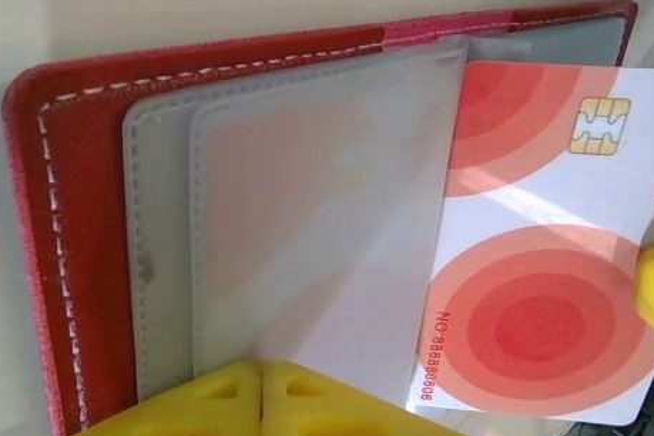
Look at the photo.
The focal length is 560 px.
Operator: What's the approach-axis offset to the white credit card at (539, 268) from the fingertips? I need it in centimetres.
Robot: ~2.9 centimeters
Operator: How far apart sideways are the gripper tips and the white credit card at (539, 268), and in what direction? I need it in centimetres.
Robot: 5.8 centimeters right
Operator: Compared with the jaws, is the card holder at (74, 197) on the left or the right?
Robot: left
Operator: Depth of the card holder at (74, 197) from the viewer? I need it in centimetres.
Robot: ~6.2 centimeters
